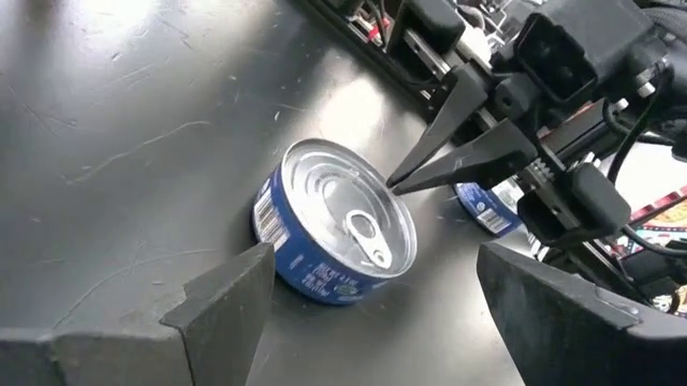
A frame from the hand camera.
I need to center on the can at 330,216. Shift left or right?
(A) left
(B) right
A
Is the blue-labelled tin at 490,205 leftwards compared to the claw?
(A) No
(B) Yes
A
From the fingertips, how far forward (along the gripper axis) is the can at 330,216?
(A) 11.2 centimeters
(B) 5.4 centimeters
B
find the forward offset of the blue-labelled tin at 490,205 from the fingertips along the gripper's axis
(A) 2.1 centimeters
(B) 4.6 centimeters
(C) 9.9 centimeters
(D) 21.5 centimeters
D
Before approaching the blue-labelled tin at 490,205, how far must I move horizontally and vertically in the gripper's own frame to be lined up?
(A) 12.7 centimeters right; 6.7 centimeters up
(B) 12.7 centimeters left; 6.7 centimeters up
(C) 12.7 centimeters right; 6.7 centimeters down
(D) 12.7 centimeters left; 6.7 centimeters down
C
